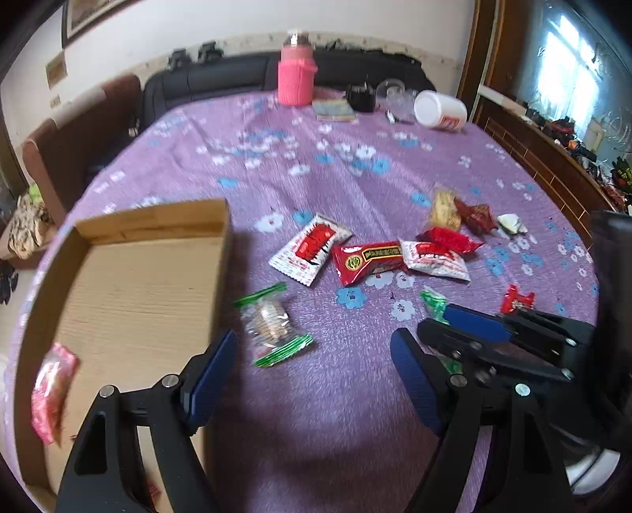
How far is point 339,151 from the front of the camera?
309mm

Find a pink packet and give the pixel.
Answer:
(51,394)

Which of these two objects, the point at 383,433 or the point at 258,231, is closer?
the point at 383,433

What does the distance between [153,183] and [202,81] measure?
125.7 cm

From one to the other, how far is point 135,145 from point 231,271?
16.36 inches

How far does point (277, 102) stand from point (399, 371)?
0.565 m

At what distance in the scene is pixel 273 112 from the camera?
0.421 metres

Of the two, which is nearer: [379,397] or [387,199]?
[379,397]

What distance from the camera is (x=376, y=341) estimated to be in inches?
6.35

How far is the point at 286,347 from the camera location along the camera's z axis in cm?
14.7

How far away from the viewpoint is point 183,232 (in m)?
0.203

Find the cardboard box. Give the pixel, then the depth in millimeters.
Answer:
(221, 252), 155 millimeters

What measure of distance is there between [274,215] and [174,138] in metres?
0.309

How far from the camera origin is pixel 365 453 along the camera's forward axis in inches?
4.48

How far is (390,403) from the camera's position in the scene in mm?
135

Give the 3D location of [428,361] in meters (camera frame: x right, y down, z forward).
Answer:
(0.046, 0.038, 0.084)

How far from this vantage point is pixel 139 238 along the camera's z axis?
20.2 centimetres

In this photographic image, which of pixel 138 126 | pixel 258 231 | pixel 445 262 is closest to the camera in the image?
pixel 445 262

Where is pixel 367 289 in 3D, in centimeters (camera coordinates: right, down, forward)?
(4.2, 1.9, 18.8)
